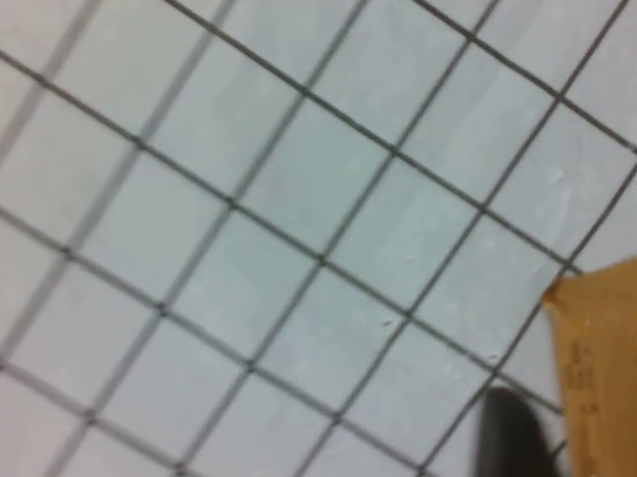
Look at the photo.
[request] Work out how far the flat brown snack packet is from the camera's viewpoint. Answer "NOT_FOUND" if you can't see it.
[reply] About 10.1in
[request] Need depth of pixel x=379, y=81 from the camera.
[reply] About 9.7in
